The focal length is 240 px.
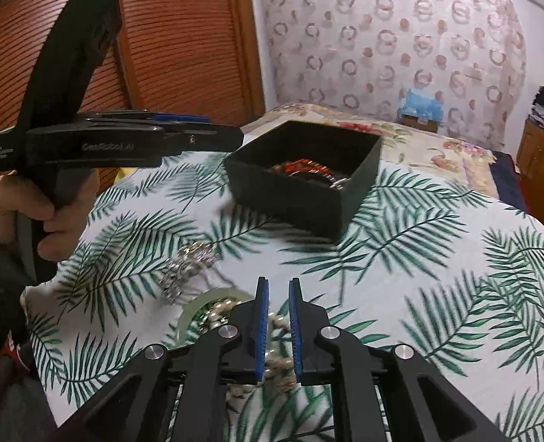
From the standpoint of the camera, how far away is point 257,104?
1433 millimetres

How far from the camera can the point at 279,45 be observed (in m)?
1.792

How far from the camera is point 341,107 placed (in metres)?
1.912

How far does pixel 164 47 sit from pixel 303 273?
3.529 feet

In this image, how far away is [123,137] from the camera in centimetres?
9.0

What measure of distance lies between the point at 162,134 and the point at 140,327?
0.154 meters

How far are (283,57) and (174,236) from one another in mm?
2256

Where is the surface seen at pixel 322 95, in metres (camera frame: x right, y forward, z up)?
(0.456, 1.928, 1.150)

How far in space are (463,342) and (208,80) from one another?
128.4cm

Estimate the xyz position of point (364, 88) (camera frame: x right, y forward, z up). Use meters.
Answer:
(0.775, 1.688, 1.132)

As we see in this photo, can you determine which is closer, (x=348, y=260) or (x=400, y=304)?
(x=400, y=304)

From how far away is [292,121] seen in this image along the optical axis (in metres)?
0.294

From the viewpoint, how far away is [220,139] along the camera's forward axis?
0.481ft

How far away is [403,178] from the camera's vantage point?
26.3 cm

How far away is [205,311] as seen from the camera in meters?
0.158

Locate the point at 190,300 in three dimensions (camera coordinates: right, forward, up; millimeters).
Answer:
(-67, 179, -64)

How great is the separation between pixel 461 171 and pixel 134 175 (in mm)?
1132

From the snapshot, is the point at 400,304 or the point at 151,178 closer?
the point at 400,304

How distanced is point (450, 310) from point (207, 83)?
1.247 metres

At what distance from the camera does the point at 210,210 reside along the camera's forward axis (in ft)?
0.872

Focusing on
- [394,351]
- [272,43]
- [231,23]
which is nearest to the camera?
[394,351]

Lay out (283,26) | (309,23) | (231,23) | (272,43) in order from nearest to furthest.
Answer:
(231,23), (309,23), (283,26), (272,43)

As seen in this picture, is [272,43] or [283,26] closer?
[283,26]
